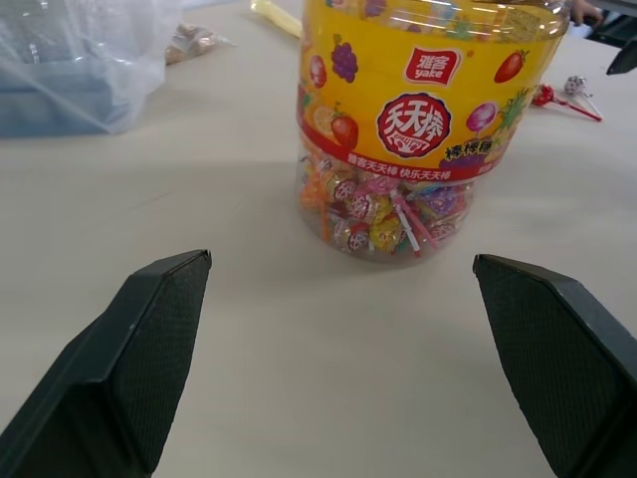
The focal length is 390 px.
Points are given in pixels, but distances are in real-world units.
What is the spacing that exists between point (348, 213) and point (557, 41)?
0.130 meters

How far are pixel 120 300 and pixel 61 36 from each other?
12.23 inches

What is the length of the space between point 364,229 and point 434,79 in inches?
3.87

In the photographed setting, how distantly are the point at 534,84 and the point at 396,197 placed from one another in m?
0.083

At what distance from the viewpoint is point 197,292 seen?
9.1cm

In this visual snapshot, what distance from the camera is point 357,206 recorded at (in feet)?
0.745

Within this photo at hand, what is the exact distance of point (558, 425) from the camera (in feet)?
0.218

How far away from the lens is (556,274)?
77 millimetres

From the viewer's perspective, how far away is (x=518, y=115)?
190mm

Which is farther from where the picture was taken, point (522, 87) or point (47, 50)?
point (47, 50)

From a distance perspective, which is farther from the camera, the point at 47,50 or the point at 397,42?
the point at 47,50

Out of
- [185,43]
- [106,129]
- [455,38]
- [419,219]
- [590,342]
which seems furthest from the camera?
[185,43]

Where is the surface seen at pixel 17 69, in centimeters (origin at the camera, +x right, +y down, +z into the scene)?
(-21.4, -12.1, 27.5)

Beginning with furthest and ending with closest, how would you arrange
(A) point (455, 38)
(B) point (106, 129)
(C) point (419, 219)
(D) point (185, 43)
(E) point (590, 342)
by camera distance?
1. (D) point (185, 43)
2. (B) point (106, 129)
3. (C) point (419, 219)
4. (A) point (455, 38)
5. (E) point (590, 342)

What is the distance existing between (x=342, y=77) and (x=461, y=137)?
0.062 meters

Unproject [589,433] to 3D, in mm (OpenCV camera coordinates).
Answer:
(42, 30, 61)

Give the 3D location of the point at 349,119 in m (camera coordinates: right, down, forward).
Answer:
(0.015, -0.058, 0.189)

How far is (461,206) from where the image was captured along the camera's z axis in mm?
230

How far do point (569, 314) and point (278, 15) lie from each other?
0.577 m

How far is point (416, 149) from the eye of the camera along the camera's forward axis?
18.7cm

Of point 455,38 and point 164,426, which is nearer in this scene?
point 164,426

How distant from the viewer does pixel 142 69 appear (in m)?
0.305

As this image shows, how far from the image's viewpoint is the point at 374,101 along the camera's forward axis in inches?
6.92
